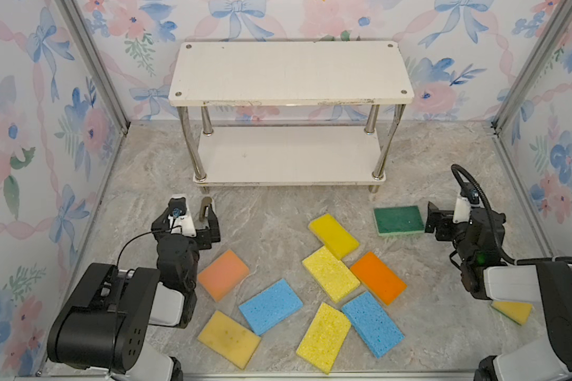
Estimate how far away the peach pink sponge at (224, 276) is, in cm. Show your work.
True span: about 9.9 cm
Edge pixels: (208, 291), (241, 260)
Apparent span = sqrt((241 - 208)^2 + (291 - 260)^2) = 45 px
Focal length: about 390 px
Distance = focal length * true span / apparent span = 390 * 9.9 / 45 = 85.8 cm
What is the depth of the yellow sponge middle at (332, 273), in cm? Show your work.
True span: about 12.4 cm
Edge pixels: (314, 252), (350, 294)
Apparent span = sqrt((350 - 314)^2 + (294 - 252)^2) = 55 px
Distance = focal length * true span / apparent span = 390 * 12.4 / 55 = 87.9 cm
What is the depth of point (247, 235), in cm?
99.5
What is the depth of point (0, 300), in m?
0.74
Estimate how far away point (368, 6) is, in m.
0.98
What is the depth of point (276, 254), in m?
0.96
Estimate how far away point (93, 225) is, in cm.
105.5
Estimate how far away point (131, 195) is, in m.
1.06
